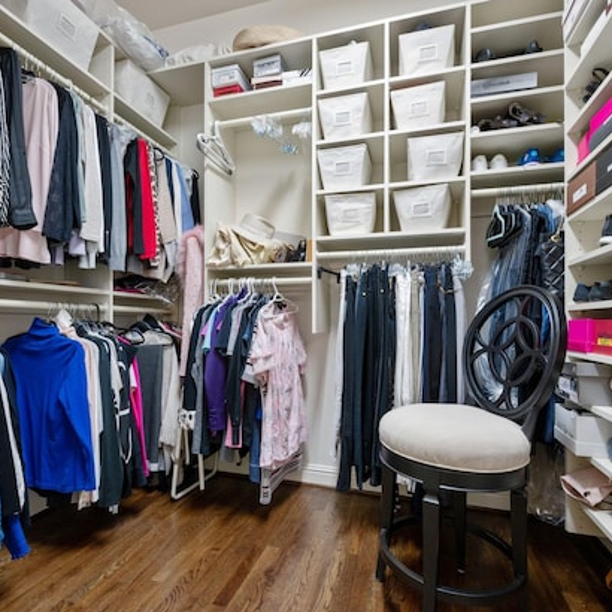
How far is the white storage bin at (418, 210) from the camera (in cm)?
180.0
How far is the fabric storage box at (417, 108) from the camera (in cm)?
178.8
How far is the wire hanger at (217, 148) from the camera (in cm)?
216.2
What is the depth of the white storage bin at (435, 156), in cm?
176.6
